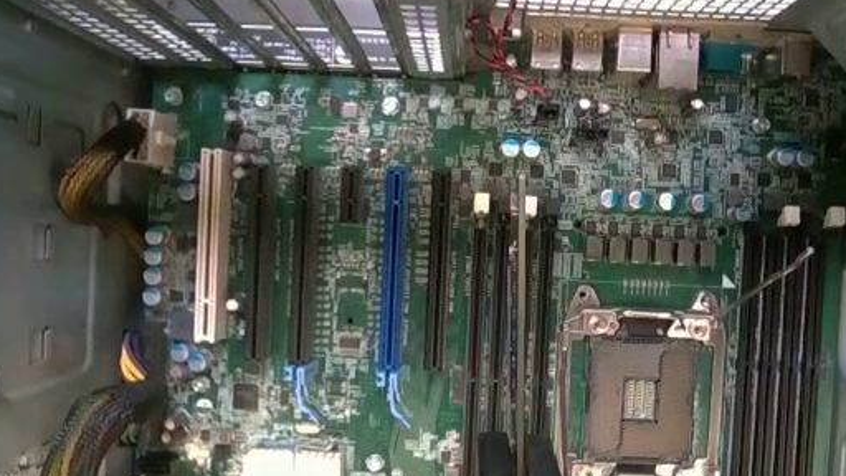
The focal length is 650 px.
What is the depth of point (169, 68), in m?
0.297
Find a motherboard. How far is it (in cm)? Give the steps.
Location: (379, 250)
Endpoints: (149, 323), (835, 291)
Size in pixels = √((835 − 149)² + (323 − 291)²) = 687 px
Real size ≈ 31.8 cm
Depth = focal length × real size ÷ size in pixels = 650 × 31.8 ÷ 687 = 30.1 cm
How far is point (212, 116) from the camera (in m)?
0.298
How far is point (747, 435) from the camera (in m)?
0.301
